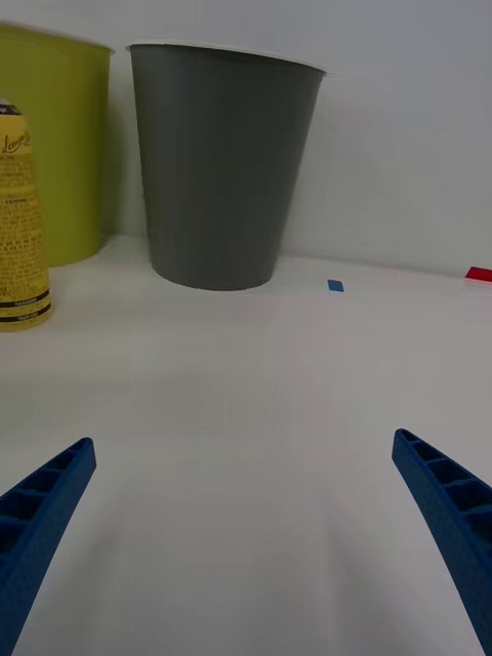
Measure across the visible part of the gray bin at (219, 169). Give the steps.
Physical span ≈ 22.9 cm
Edge pixels: (187, 286), (227, 49)
Span in the image = sqrt((227 - 187)^2 + (286 - 49)^2) = 240 px
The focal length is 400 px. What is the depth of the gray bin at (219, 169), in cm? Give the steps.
Distance from the camera = focal length * physical span / span in the image = 400 * 22.9 / 240 = 38.2 cm
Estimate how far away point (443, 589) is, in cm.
18.6
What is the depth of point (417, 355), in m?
0.38
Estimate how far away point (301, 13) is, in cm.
47.2
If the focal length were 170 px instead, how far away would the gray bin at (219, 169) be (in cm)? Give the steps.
Distance from the camera = focal length * physical span / span in the image = 170 * 22.9 / 240 = 16.2 cm
